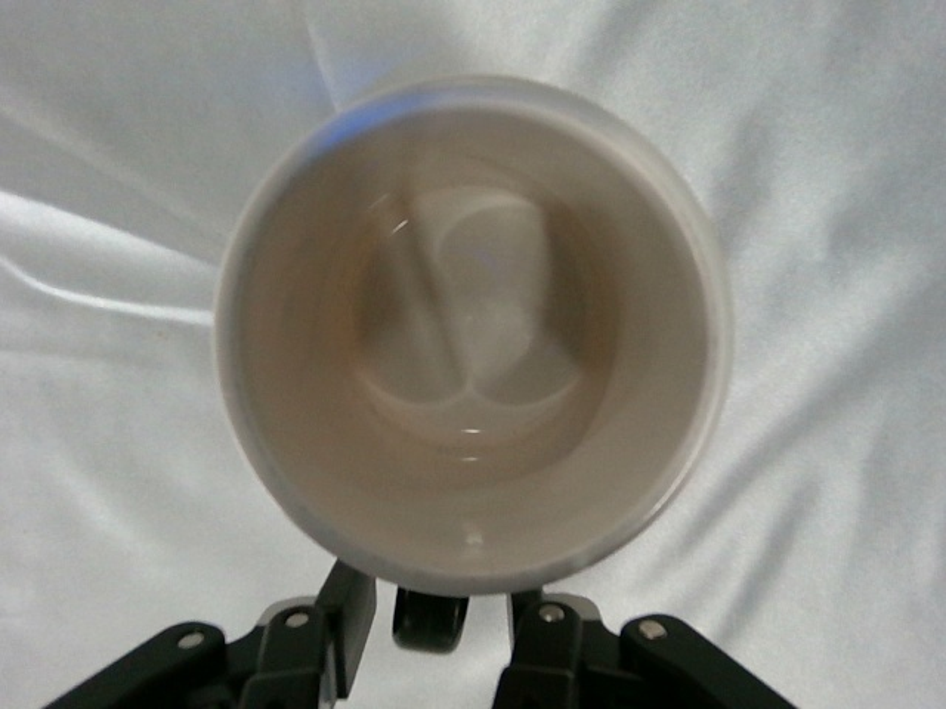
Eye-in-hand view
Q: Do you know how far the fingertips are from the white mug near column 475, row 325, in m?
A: 0.070
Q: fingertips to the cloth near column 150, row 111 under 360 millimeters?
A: Yes.
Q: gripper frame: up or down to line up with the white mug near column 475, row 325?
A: up
